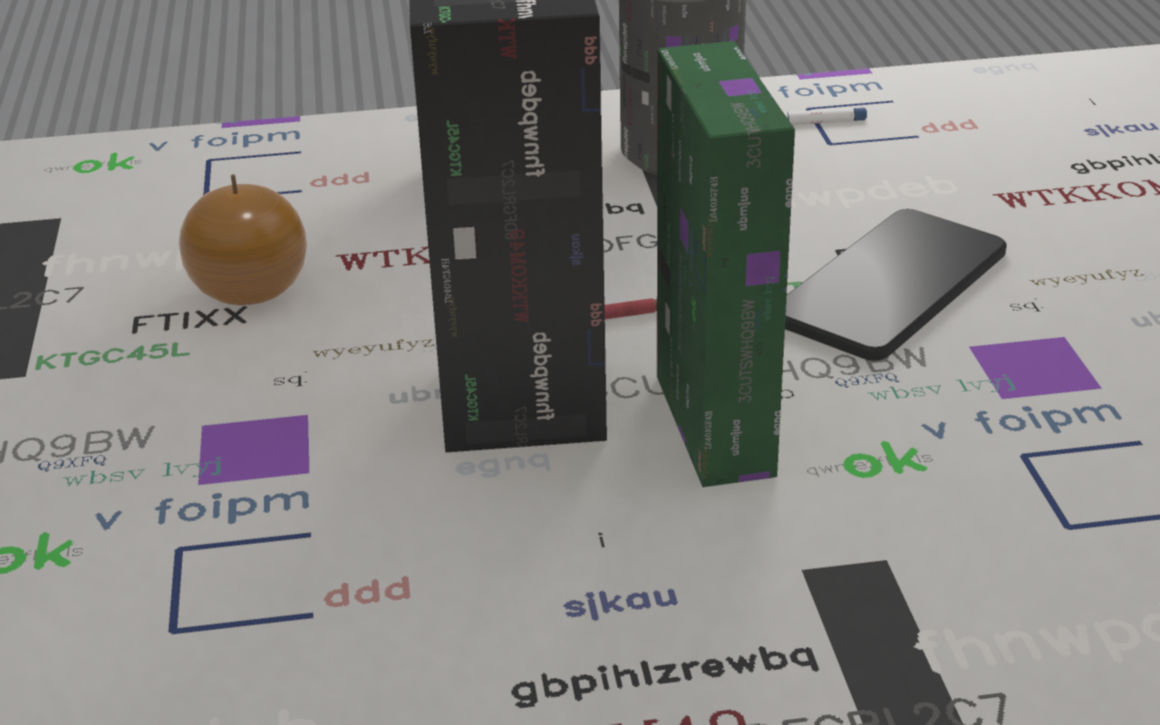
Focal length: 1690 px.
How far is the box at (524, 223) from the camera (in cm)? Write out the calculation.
True span ≈ 7.5 cm
Edge pixels: (426, 226), (602, 221)
Span in pixels = sqrt((602 - 426)^2 + (226 - 221)^2) = 176 px
Distance = focal length * true span / span in pixels = 1690 * 7.5 / 176 = 72.0 cm
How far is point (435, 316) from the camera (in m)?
0.739
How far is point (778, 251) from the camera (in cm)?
69.3
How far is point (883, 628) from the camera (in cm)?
67.5
